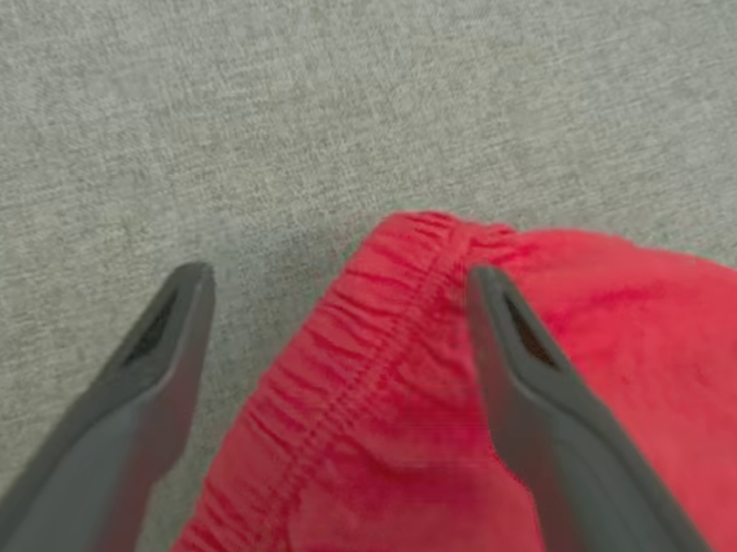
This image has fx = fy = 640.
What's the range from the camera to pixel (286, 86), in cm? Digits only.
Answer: 14.5
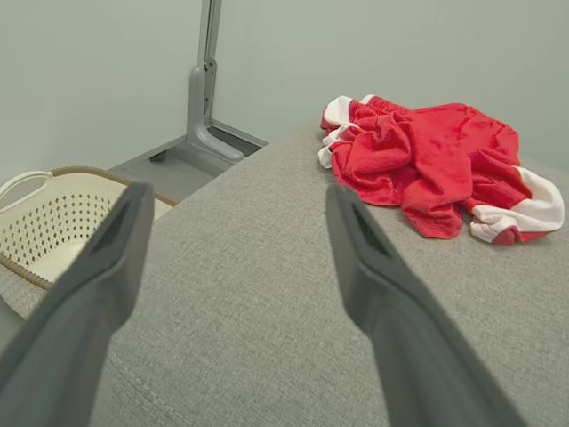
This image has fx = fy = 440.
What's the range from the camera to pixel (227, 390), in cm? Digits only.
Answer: 24.6
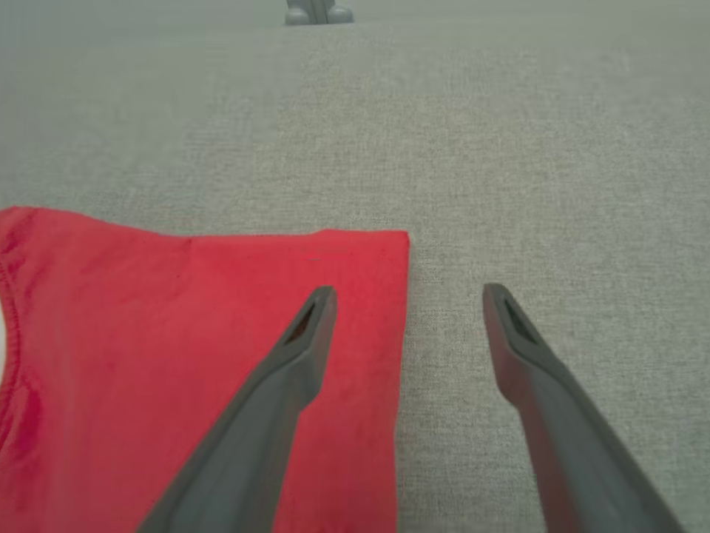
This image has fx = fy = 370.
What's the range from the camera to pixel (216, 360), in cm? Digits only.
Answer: 17.2
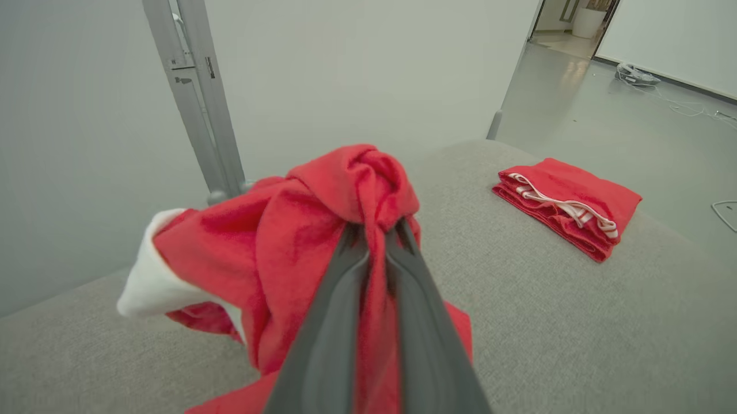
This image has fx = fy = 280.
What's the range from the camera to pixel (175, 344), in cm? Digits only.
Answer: 23.3
